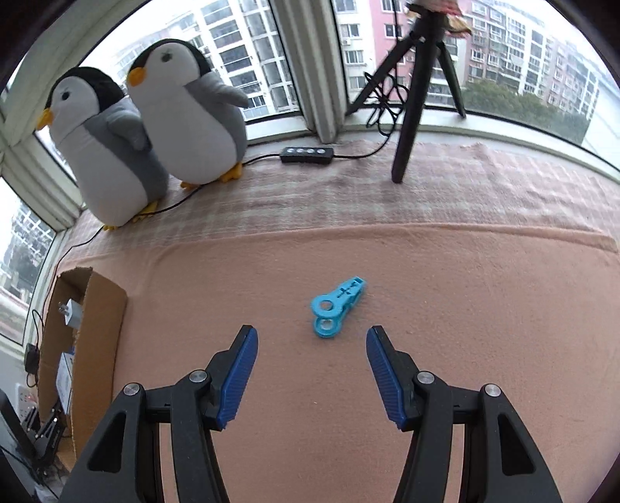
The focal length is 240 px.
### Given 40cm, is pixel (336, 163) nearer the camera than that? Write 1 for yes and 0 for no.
1

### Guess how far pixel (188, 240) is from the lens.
26.1cm

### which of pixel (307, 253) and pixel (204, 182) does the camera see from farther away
pixel (204, 182)

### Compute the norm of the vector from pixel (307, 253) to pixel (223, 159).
17.0cm

